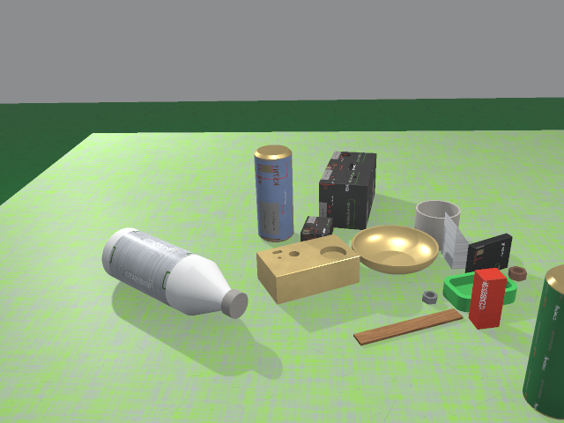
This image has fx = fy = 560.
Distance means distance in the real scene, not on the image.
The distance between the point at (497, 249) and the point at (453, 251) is 5 centimeters.
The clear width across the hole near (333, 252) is 3 centimeters.
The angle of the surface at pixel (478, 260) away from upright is 0°.
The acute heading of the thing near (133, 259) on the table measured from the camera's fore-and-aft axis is 51°.
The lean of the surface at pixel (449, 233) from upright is 0°.
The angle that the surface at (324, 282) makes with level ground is 90°.
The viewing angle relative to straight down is 65°.
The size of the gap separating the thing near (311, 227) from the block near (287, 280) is 3 centimeters.
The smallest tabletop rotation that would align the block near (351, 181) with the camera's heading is 15°.
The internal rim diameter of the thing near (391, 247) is 11 centimeters.
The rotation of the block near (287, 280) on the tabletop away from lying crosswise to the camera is 23°.
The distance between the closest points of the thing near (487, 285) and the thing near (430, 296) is 4 centimeters.
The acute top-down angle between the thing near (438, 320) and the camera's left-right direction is 20°.
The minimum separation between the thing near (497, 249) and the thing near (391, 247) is 4 centimeters.
